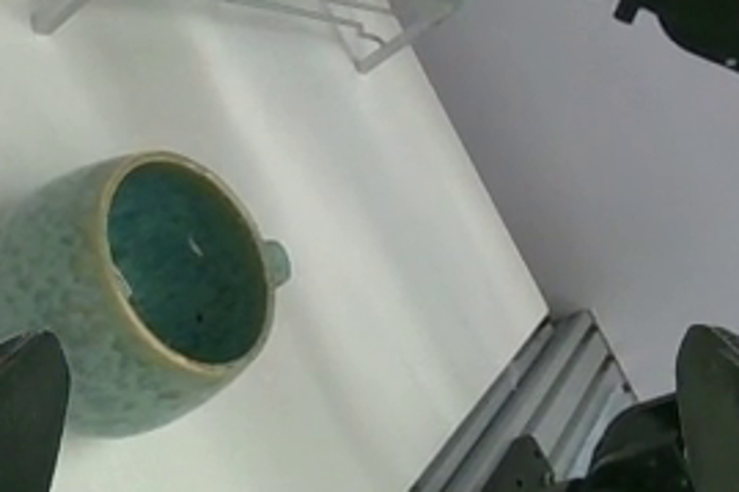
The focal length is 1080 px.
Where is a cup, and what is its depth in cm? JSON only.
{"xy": [141, 259], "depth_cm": 45.5}
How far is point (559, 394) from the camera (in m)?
0.815
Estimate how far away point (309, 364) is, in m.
0.587
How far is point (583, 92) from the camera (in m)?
0.858
